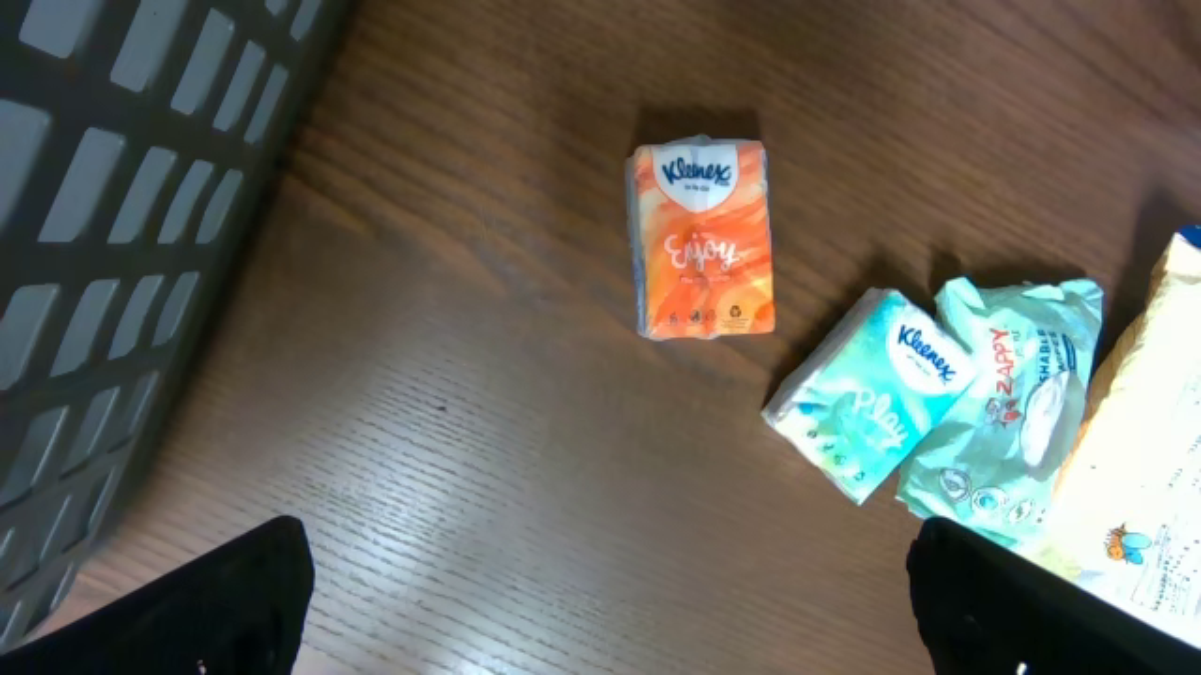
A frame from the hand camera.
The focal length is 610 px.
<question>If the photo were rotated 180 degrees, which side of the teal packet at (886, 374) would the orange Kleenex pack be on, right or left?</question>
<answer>right</answer>
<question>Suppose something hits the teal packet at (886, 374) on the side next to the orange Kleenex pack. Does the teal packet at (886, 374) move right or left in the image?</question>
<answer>right</answer>
